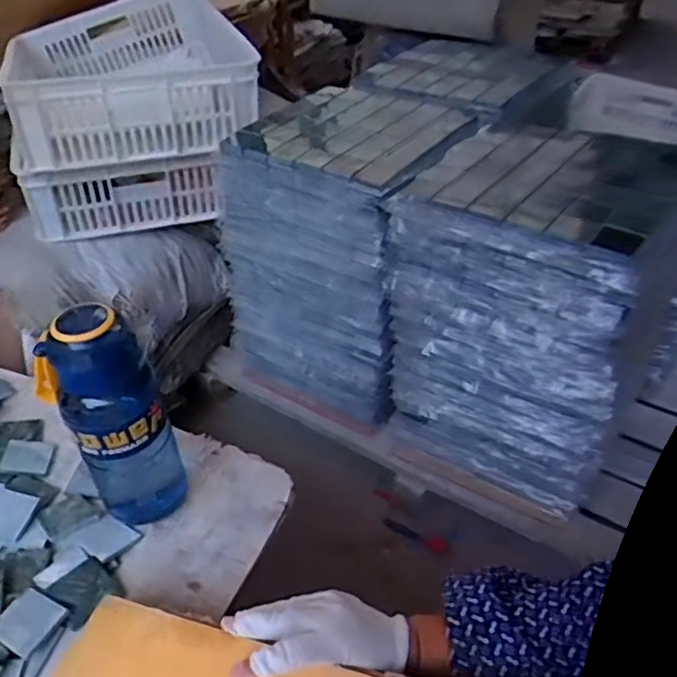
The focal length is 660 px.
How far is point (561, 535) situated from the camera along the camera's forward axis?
1088 millimetres

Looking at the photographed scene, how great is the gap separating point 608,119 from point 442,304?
143.0 centimetres

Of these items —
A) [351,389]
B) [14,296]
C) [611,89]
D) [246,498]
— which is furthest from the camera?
[611,89]

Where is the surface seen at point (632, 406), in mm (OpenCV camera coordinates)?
(542, 128, 1259)

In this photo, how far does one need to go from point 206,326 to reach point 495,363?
688 millimetres

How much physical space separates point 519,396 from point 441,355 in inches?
5.24

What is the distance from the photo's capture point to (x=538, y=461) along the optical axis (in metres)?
1.050

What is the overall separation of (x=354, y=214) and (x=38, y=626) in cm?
72.4

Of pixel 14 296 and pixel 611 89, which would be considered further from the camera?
pixel 611 89

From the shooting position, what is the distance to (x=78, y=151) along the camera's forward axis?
113.9cm

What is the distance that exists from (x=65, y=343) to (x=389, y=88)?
108.4cm

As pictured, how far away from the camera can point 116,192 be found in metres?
1.234

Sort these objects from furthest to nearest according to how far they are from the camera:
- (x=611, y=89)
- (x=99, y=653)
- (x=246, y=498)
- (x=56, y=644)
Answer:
(x=611, y=89)
(x=246, y=498)
(x=56, y=644)
(x=99, y=653)

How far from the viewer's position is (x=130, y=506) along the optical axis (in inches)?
25.09

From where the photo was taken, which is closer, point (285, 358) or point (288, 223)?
point (288, 223)

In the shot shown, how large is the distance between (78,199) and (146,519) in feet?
2.552

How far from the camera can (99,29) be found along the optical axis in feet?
5.637

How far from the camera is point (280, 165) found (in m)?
1.127

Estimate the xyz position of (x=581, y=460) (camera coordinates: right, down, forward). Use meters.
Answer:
(0.356, 0.180, 0.989)

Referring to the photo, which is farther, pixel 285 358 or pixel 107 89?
pixel 285 358

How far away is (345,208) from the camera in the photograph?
3.418 ft

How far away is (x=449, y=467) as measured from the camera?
1.166m

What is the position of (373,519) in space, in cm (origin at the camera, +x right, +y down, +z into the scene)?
(6.6, 34.8, 125.8)
